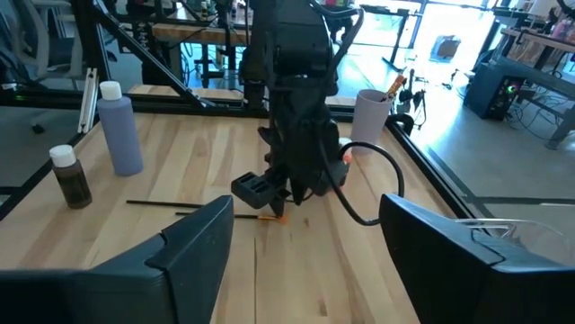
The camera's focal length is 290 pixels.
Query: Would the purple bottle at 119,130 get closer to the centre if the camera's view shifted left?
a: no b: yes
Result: b
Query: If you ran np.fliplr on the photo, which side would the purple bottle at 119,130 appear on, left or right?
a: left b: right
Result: b
